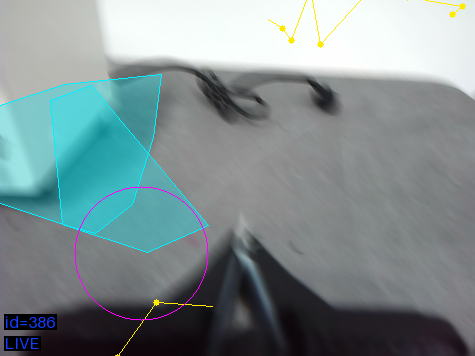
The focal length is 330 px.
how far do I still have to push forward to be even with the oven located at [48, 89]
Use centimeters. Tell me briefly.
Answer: 17.9 centimeters or so.
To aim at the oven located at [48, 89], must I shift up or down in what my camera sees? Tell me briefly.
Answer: Up, as the camera sees it.
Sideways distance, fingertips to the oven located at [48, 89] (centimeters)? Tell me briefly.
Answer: My estimate is 16.5 centimeters left.
